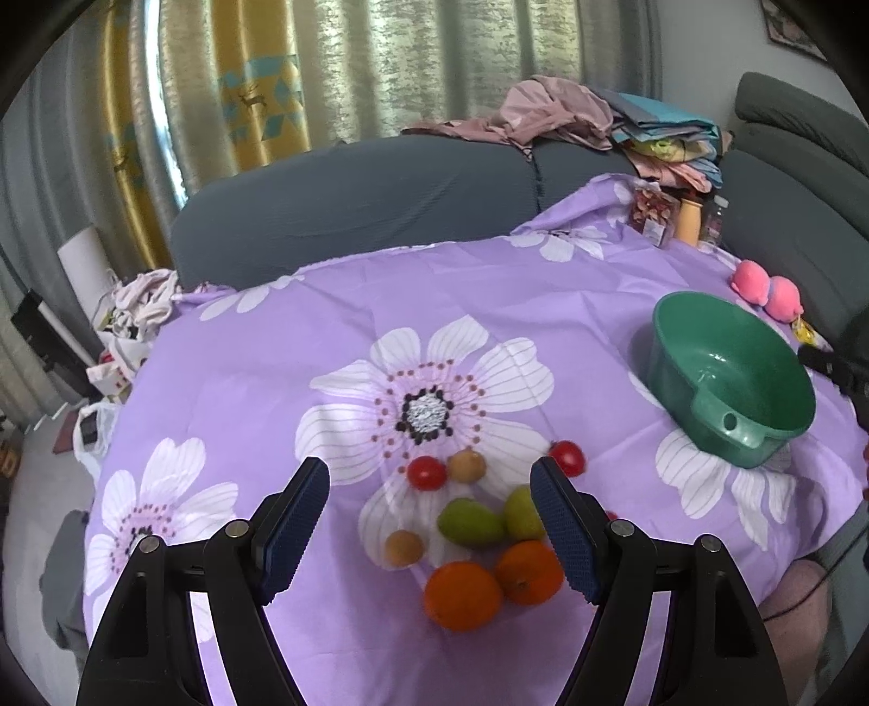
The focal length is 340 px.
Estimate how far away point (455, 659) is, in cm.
13.9
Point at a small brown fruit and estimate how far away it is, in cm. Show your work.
Location: (466, 466)
Edges: (447, 466), (486, 466)
Span in the image = 486 - 447 = 39 px
Real span: about 2.9 cm
Distance = focal length * real span / span in the image = 340 * 2.9 / 39 = 25.3 cm
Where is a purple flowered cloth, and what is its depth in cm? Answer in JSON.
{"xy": [514, 344], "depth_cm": 31.0}
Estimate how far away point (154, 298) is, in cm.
48.0
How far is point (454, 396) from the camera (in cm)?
28.6
